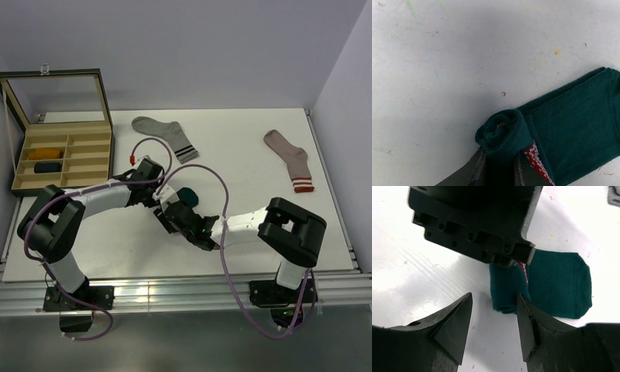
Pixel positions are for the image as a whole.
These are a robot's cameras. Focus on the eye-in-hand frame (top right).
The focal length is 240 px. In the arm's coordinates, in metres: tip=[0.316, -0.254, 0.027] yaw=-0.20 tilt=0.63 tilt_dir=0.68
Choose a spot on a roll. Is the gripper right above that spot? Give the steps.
Roll: pixel (501, 130)
Where the gripper would land: (502, 153)
Error right in the picture ≈ 0.000 m
Error up in the picture ≈ 0.015 m
Picture right, in the arm's axes = (cos(yaw), sin(yaw)) = (cos(-0.20), sin(-0.20)) = (0.980, -0.199)
Picture up, in the arm's axes = (-sin(yaw), cos(yaw)) = (0.199, 0.980)
Move = error right × picture right + error up × picture up = 0.000 × (0.980, -0.199) + 0.015 × (0.199, 0.980) = (0.003, 0.015) m
Goal = tip + move = (0.316, -0.254) + (0.003, 0.015) = (0.319, -0.239) m
Length of the move = √(0.003² + 0.015²) = 0.015 m
Lined up (within 0.02 m)? 0.015 < 0.02, so yes
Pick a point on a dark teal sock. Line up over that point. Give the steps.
Dark teal sock: pixel (587, 123)
Where the gripper would land: (502, 153)
Error right in the picture ≈ 0.074 m
Error up in the picture ≈ 0.005 m
Picture right, in the arm's axes = (cos(yaw), sin(yaw)) = (cos(-0.20), sin(-0.20)) = (0.980, -0.199)
Picture up, in the arm's axes = (-sin(yaw), cos(yaw)) = (0.199, 0.980)
Move = error right × picture right + error up × picture up = 0.074 × (0.980, -0.199) + 0.005 × (0.199, 0.980) = (0.074, -0.010) m
Goal = tip + move = (0.316, -0.254) + (0.074, -0.010) = (0.390, -0.264) m
Length of the move = √(0.074² + (-0.010)²) = 0.075 m
Already lined up (within 0.02 m)? 0.075 ≥ 0.02, so no
